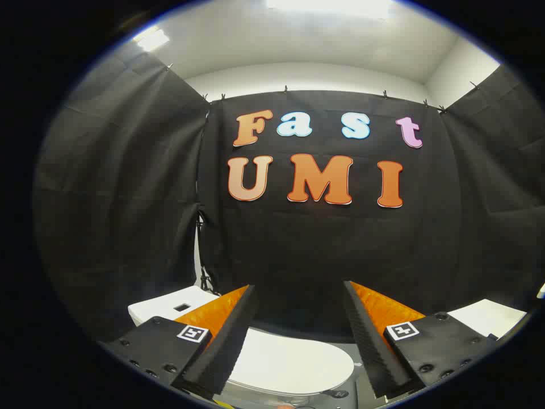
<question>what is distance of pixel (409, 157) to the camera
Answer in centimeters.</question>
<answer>92</answer>
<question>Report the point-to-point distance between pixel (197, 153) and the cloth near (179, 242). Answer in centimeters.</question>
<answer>77</answer>
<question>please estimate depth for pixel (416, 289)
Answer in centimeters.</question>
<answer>81</answer>
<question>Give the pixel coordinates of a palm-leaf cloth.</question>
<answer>Palm-leaf cloth not visible.</answer>
